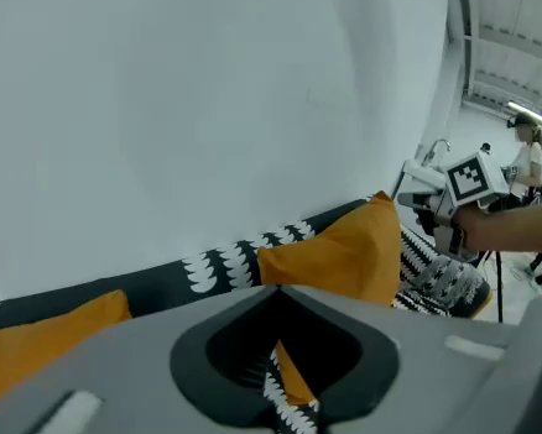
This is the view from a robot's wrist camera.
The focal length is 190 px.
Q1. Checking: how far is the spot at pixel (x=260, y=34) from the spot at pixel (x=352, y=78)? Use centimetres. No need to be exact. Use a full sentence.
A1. From the spot at pixel (x=260, y=34) to the spot at pixel (x=352, y=78) it is 26 centimetres.

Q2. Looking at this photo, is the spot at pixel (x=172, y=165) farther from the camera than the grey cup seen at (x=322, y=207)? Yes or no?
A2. I can't spot any grey cup.

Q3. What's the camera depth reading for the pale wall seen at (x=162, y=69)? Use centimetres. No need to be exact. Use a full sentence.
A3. The distance between the lens and the pale wall seen at (x=162, y=69) is 17 centimetres.

